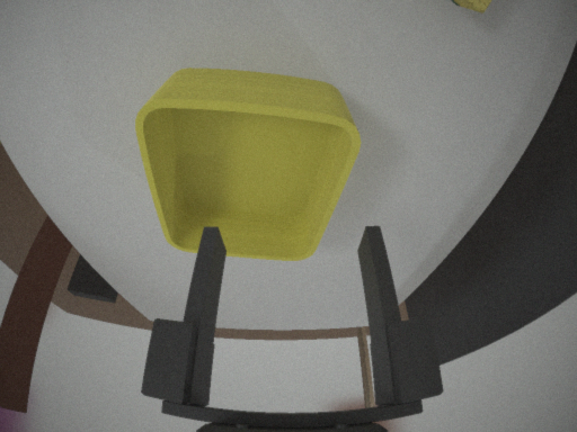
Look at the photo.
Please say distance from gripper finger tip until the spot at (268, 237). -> roughly 0.184 meters
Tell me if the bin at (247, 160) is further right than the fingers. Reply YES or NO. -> NO
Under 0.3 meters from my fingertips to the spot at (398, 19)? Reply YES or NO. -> YES
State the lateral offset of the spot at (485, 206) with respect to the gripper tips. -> Probably 0.321 meters right.
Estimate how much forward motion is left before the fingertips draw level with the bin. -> Around 0.145 meters to go.
